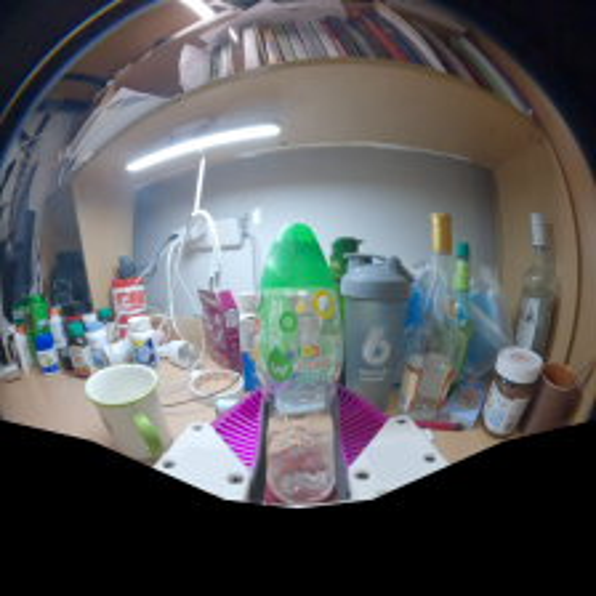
[request] Find the distance between the surface at (411, 126) and the camera. Round it.
[reply] 27 centimeters.
[request] Find the distance between the surface at (357, 264) and the camera. Round it.
[reply] 29 centimeters.
[request] Find the distance between the surface at (163, 131) and the camera. Round it.
[reply] 26 centimeters.
[request] Find the distance between the surface at (126, 166) and the camera. Round it.
[reply] 34 centimeters.
